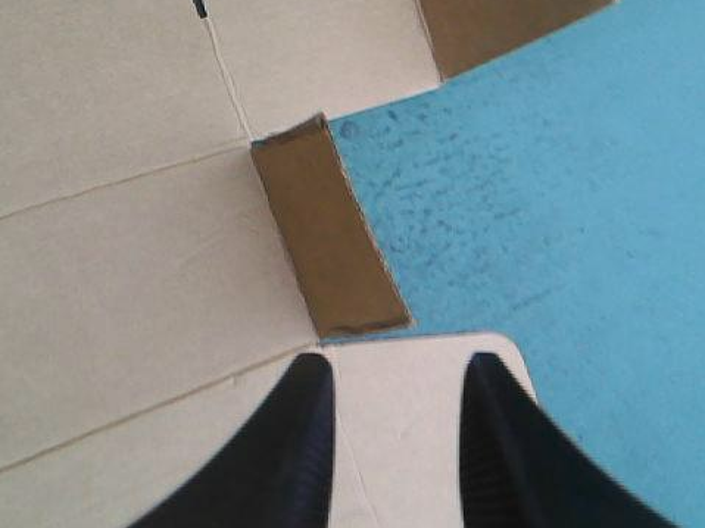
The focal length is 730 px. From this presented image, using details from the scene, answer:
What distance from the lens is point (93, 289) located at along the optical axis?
0.315 m

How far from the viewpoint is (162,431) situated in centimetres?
32.4

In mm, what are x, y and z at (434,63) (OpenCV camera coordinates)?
(41, -100, 357)

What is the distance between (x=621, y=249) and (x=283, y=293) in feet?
0.613

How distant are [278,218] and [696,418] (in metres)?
0.260

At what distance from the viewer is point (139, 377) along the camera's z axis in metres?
0.321

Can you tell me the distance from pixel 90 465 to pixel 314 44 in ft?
0.683

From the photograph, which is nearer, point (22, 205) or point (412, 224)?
point (22, 205)

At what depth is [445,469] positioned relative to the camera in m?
0.363

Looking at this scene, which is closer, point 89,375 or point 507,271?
point 89,375

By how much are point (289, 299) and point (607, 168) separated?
0.614ft

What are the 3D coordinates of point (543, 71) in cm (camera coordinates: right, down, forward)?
(10.1, -10.2, 37.6)

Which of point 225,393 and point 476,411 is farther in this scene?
point 225,393

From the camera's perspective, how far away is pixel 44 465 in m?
0.312

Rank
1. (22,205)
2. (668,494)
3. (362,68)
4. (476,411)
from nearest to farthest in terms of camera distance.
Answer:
(476,411) < (22,205) < (362,68) < (668,494)

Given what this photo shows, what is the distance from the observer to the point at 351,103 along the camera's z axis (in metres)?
0.344

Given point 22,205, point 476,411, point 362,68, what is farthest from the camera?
point 362,68

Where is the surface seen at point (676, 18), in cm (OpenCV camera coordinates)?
(18.4, -14.0, 40.1)

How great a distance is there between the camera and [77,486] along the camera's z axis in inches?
12.42

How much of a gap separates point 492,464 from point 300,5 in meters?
0.286

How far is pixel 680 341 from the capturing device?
15.83 inches

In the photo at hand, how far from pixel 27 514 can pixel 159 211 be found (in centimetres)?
13.3

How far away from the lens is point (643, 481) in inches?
15.60
